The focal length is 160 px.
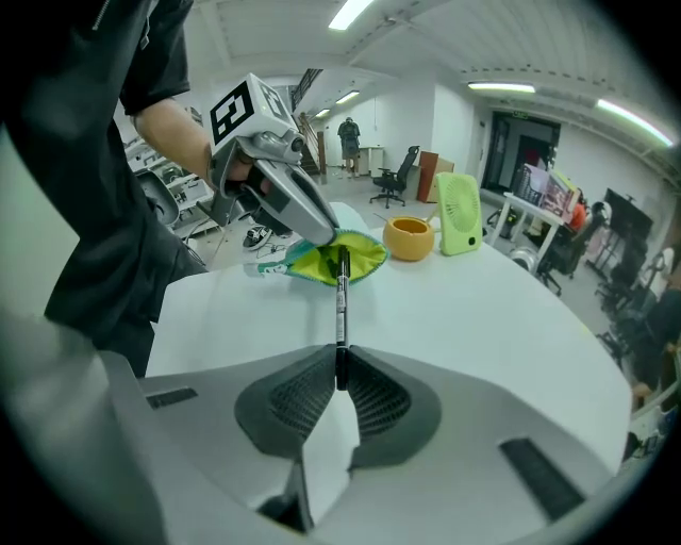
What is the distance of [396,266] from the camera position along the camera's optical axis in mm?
275

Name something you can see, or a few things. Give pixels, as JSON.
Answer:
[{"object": "black pen", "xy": [342, 302]}]

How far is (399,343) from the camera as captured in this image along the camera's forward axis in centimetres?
17.0

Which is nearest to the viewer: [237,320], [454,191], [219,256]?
[237,320]

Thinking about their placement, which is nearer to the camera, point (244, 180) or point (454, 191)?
point (244, 180)

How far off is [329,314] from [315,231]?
0.111 meters

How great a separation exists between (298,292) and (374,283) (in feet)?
0.382

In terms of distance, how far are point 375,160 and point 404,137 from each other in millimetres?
910

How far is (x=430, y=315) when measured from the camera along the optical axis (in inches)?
7.66

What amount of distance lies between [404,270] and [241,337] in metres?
0.267

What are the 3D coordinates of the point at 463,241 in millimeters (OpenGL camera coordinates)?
(250, 61, -288)

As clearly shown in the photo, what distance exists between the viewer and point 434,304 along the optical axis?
0.207 meters

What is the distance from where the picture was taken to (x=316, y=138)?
13.596 ft

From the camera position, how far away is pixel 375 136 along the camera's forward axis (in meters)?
3.268

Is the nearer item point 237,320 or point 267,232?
point 237,320

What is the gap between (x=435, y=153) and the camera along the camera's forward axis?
2199 millimetres

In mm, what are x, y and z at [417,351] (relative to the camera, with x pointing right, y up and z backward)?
(83, -91, -160)

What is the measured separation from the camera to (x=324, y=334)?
0.185m
